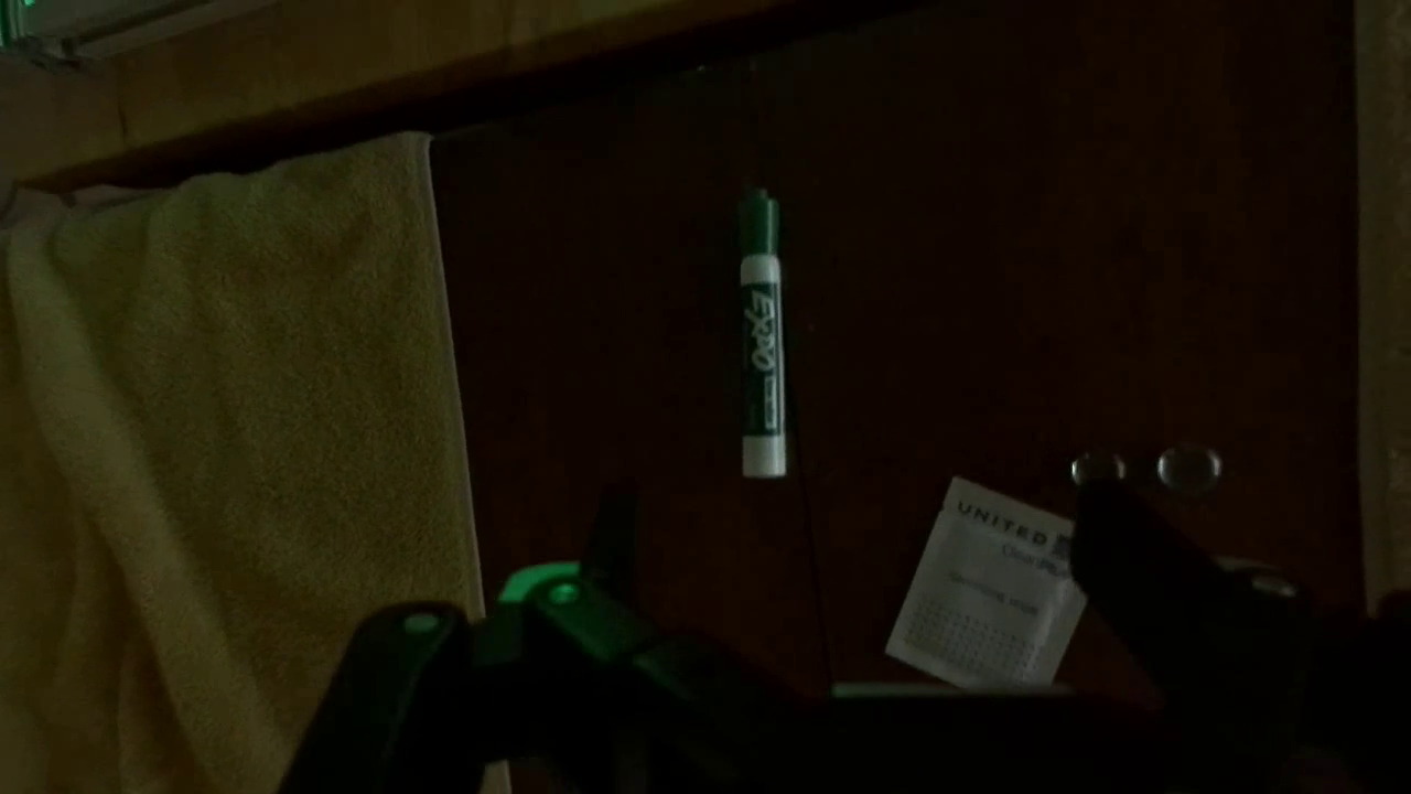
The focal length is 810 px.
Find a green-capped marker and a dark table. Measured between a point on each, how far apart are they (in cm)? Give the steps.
Green-capped marker: pixel (763, 347), depth ≈ 34.8 cm
Dark table: pixel (617, 364), depth ≈ 38.3 cm
Offset across the image ≈ 6.7 cm
Depth offset = 38.3 − 34.8 = 3.5 cm
Total distance = √(offset across the image² + depth offset²) = √(6.7² + 3.5²) = 7.6 cm
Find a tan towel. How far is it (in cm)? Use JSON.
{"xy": [254, 387], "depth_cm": 43.6}
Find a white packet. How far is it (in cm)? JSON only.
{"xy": [981, 596], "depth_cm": 33.0}
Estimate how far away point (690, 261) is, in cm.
36.9
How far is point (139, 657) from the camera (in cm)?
46.0
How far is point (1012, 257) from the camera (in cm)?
32.5
